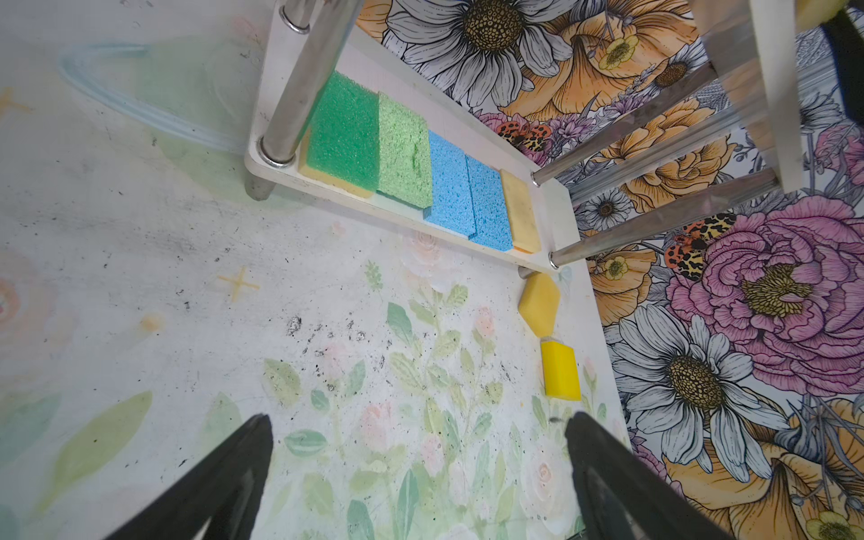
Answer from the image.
Input: Tell the distance of the fingers tips to the golden yellow sponge at (517,195).
Output: approx. 43.4 cm
